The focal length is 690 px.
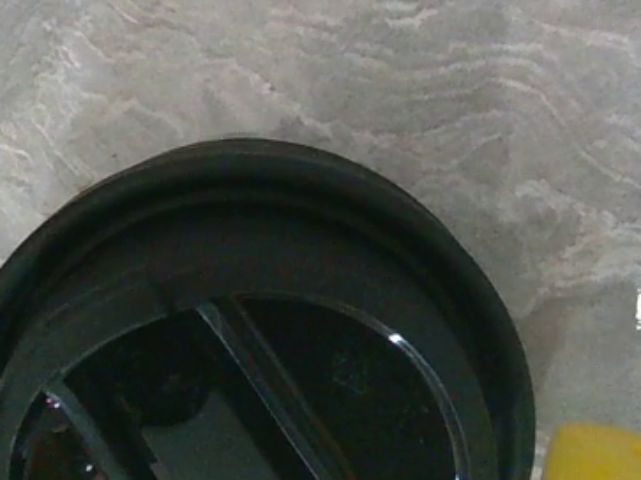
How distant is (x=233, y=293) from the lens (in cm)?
9.0

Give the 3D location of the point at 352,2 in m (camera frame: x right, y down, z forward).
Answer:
(0.005, -0.038, 0.108)

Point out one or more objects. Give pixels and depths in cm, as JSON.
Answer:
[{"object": "black plastic lid", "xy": [239, 438], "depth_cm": 9.5}]

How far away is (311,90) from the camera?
11.2 cm

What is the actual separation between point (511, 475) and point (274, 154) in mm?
62

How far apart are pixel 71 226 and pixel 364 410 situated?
51 mm

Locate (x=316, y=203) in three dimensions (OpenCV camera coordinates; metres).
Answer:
(-0.001, -0.005, 0.101)

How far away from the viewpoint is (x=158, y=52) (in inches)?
4.46

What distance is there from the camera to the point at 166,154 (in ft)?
0.376

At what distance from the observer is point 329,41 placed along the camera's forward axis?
110 mm

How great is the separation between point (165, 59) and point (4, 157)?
0.036 m

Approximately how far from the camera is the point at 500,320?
0.352 feet

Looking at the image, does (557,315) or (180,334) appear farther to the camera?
(557,315)

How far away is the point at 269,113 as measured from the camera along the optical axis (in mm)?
114

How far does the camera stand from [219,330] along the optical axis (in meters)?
0.091

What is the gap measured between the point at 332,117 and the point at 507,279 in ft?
0.127
